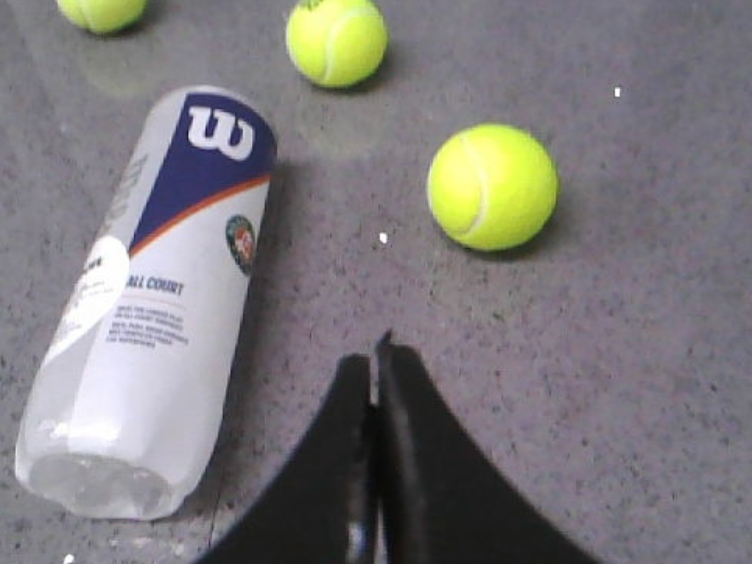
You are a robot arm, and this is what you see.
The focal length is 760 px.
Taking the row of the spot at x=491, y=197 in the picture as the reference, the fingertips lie below it.
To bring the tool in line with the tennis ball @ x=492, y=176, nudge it right.
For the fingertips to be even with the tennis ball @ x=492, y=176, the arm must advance 0.255 m.
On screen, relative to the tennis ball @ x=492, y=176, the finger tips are lower.
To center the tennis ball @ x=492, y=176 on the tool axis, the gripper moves 0.057 m right and 0.050 m down.
